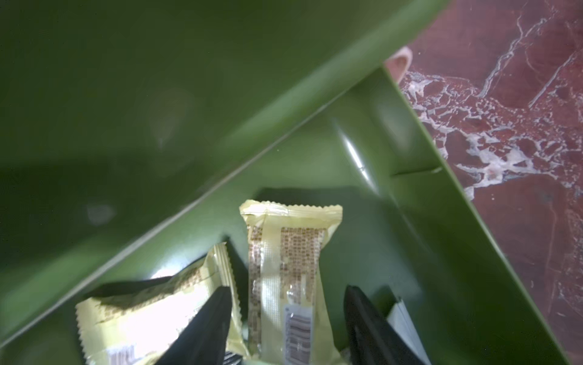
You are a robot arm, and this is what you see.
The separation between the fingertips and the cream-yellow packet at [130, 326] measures 0.08 m.
